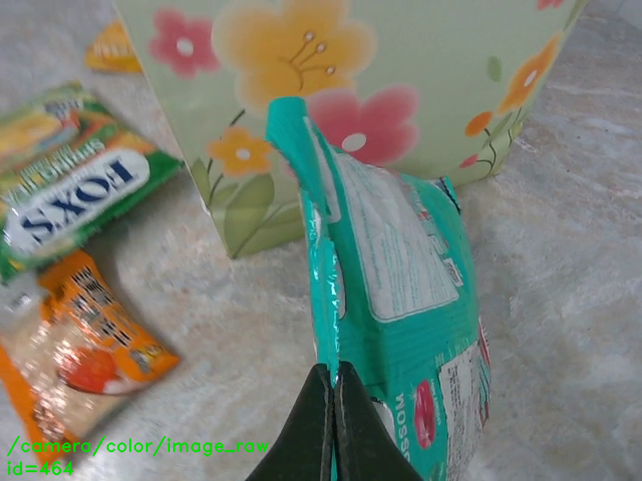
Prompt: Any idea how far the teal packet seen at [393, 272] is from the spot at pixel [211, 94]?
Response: 96 mm.

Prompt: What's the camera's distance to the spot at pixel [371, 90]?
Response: 164 mm.

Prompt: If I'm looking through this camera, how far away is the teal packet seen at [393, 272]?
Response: 109 mm.

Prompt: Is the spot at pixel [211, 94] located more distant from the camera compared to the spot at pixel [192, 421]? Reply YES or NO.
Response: NO.

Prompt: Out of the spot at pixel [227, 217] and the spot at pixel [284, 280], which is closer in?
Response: The spot at pixel [227, 217].

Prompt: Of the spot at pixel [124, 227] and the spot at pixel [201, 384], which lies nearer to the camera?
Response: The spot at pixel [201, 384].

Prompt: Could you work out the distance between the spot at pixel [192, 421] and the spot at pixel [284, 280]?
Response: 96 mm.

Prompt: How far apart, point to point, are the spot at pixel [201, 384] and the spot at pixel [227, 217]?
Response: 95 mm.

